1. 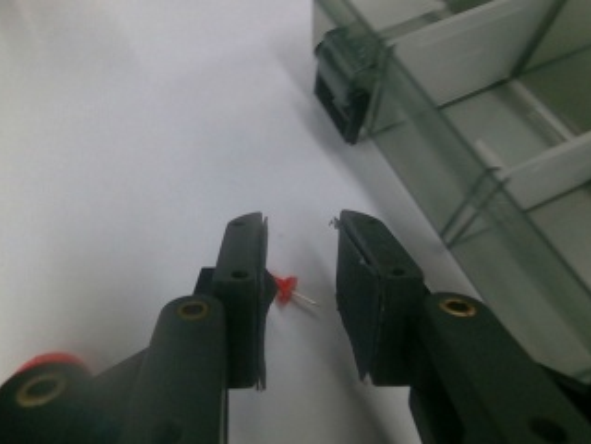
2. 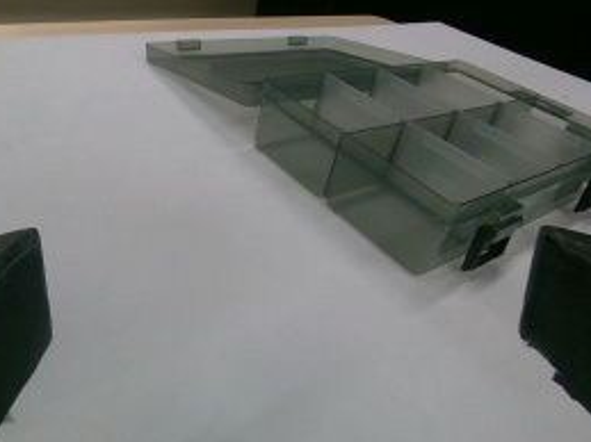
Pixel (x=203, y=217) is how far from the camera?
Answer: 9.0 in.
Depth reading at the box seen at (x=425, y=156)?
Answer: 10.3 in.
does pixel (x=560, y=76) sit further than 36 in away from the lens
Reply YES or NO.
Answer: NO.
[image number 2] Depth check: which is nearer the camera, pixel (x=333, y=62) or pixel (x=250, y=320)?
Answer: Pixel (x=250, y=320).
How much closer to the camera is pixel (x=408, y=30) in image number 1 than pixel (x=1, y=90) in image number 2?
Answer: 4.2 in.
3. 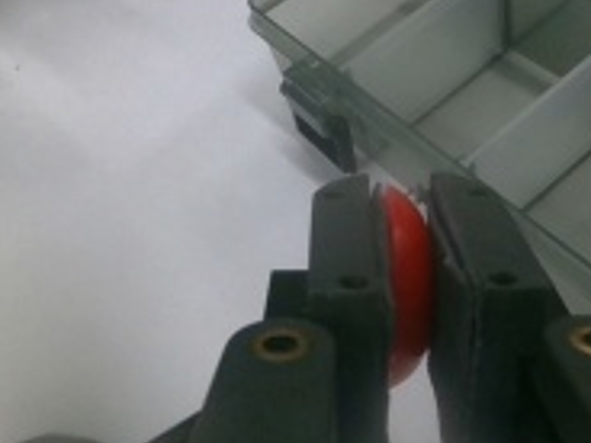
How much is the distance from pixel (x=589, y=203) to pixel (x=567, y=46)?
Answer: 1.9 in.
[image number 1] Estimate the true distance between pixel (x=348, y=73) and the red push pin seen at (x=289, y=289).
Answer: 2.7 in.
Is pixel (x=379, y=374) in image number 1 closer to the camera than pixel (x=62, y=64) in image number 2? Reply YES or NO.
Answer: YES.
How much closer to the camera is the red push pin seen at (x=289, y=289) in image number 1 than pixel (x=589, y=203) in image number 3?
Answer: 2.7 in.
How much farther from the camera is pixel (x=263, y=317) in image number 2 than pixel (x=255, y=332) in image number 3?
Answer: 4.5 in.
